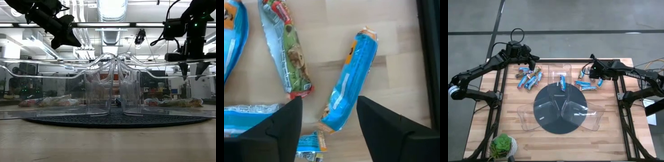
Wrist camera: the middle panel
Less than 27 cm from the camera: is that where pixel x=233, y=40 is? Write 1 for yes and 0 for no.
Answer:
1
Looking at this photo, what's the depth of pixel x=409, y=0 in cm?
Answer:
20.7
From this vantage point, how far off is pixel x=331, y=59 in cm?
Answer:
20.2
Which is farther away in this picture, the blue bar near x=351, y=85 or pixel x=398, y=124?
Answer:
blue bar near x=351, y=85
